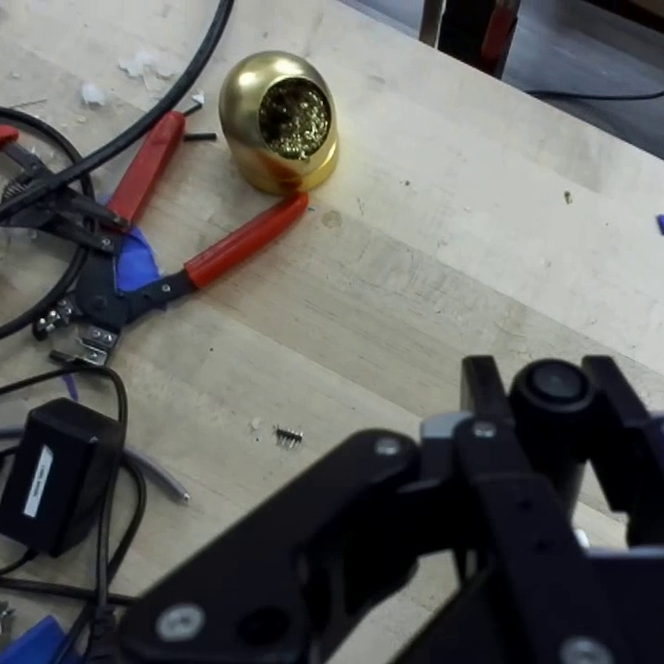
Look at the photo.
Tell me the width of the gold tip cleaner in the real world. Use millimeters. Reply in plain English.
The estimated width of the gold tip cleaner is 65 mm.
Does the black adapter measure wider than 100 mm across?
no
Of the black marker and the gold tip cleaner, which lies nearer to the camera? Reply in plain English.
Looking at the black marker and the gold tip cleaner, what sits nearer the lens is the black marker.
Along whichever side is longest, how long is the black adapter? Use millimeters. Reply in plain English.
The true length of the black adapter, not its pixel size, is 75 mm.
